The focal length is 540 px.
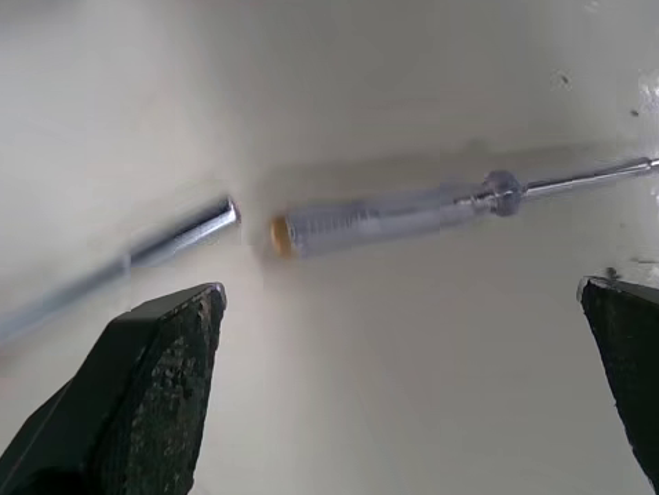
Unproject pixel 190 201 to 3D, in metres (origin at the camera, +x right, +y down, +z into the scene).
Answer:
(-0.038, -0.013, 0.151)

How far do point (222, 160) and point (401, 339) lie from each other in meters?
0.07

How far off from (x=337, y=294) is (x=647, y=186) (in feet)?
0.31

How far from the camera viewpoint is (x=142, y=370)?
0.07 m

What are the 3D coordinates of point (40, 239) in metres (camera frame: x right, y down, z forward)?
(-0.079, -0.002, 0.150)

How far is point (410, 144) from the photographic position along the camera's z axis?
0.15 metres

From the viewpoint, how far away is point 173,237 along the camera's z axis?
150 millimetres

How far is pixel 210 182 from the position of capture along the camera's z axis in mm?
151

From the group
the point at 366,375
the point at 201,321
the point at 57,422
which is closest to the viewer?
the point at 57,422

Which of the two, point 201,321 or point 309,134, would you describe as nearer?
point 201,321

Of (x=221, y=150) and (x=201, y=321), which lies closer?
(x=201, y=321)

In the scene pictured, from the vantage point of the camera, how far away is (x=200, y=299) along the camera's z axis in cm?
9.4

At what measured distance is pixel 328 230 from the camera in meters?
0.15

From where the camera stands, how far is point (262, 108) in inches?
6.02

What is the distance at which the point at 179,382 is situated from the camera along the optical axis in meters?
0.08

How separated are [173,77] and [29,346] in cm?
8.3

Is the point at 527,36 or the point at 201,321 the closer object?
the point at 201,321

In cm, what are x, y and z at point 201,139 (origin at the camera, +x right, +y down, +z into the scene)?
(-3.5, -3.0, 15.2)

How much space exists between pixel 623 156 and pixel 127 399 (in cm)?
14.6

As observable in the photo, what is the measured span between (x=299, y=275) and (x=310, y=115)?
0.04 metres

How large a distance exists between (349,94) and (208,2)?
4.9 centimetres

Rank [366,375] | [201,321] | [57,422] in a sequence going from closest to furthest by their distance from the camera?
1. [57,422]
2. [201,321]
3. [366,375]

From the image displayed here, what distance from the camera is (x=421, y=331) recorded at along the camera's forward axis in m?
0.15
